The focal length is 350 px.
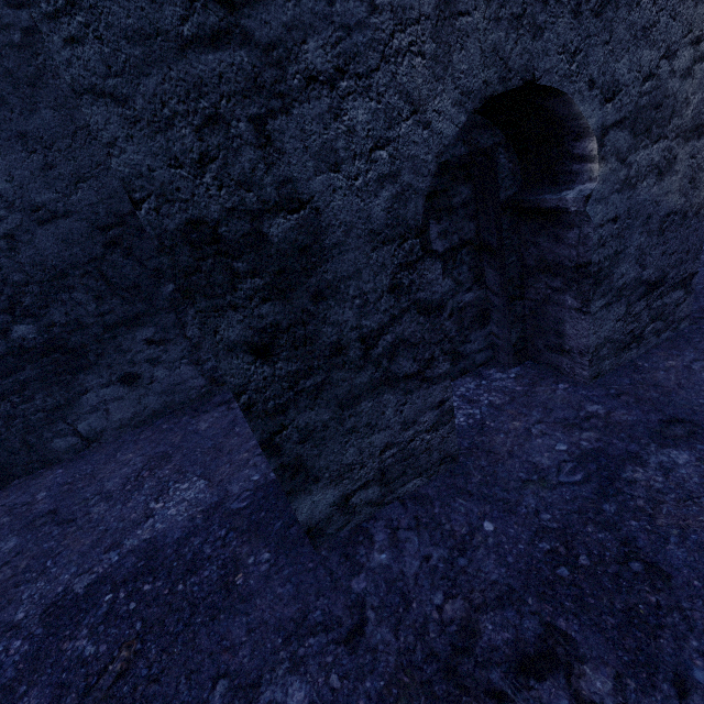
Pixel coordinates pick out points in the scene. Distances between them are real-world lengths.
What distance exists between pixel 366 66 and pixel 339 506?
6.86 feet

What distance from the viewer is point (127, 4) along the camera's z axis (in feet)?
3.34

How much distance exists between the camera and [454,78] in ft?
4.83

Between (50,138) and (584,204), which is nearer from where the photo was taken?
(584,204)

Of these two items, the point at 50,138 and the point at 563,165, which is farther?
the point at 50,138

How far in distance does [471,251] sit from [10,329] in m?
4.05

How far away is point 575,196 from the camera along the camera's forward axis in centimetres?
204

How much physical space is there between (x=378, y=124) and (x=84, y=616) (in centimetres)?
307

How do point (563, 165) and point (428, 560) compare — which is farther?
point (563, 165)

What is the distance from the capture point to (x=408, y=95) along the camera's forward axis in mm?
1420

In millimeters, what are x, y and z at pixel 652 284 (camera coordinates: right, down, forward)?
(2177, -489, 2547)

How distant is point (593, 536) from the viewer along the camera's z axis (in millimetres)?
1739

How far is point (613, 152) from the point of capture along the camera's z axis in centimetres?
197

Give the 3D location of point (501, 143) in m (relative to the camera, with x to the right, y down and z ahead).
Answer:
(0.96, -1.35, 2.27)

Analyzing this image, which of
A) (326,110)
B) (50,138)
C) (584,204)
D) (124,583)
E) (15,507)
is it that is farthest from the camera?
(15,507)

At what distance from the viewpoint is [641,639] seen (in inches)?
54.1

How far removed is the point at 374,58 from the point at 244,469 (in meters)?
2.71

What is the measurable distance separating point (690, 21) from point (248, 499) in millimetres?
3866

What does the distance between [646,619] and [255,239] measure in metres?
2.18

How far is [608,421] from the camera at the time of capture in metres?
2.31

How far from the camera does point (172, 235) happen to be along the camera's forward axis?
1255mm

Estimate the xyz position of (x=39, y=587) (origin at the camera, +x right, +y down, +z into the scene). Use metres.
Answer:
(-2.08, 1.57, 2.34)

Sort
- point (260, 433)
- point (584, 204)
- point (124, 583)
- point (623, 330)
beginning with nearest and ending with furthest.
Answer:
point (260, 433) < point (584, 204) < point (124, 583) < point (623, 330)
